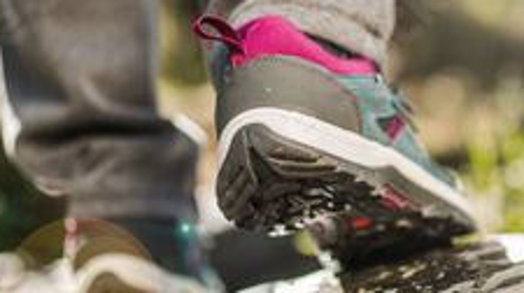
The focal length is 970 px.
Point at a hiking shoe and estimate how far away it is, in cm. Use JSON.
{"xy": [324, 147], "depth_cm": 52.9}
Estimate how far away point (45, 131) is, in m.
0.681
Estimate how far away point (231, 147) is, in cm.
52.4
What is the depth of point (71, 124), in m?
0.674
